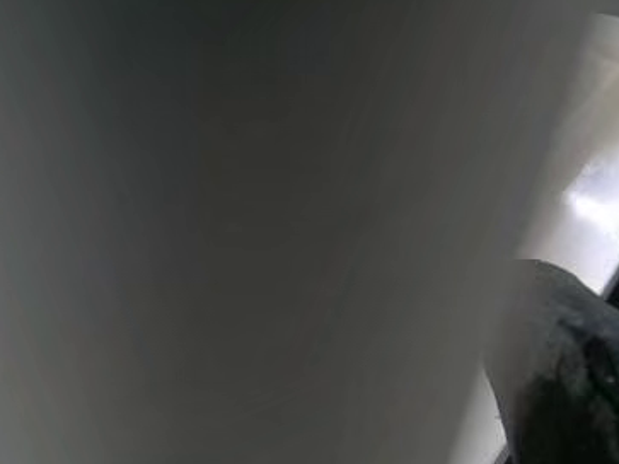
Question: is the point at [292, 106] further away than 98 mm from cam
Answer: No

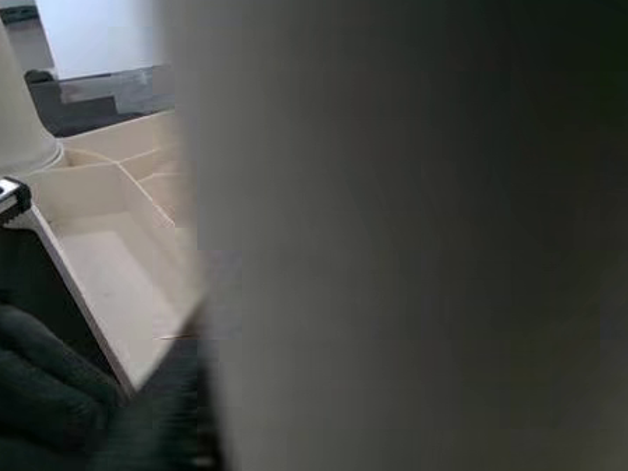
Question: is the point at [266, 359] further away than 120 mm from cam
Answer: No

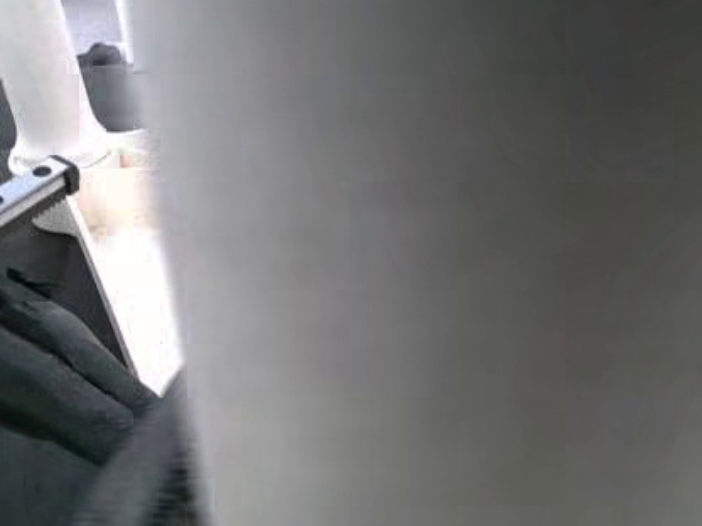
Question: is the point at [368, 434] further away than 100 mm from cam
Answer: No

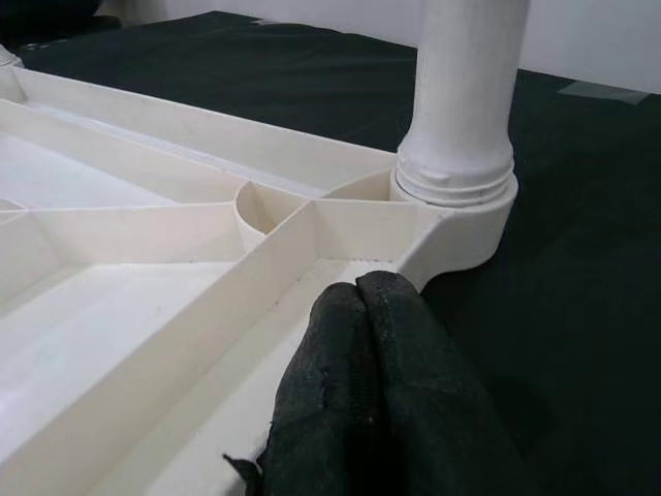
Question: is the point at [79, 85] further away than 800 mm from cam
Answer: No

